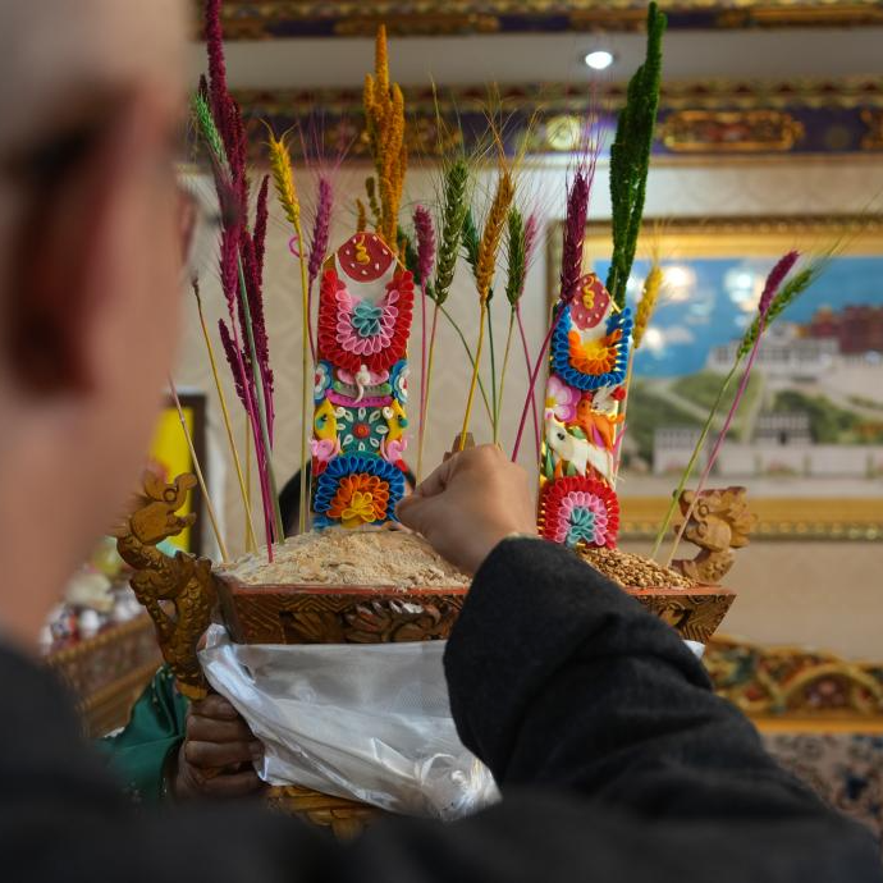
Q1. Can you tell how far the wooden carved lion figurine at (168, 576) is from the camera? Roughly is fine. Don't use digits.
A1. nine hundred thirty-six millimetres

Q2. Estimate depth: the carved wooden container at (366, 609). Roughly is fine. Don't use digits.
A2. eight hundred eighty-three millimetres

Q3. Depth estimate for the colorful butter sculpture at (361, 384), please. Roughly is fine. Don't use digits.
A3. nine hundred sixty-one millimetres

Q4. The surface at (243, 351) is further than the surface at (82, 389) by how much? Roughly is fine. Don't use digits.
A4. four hundred thirty-two millimetres

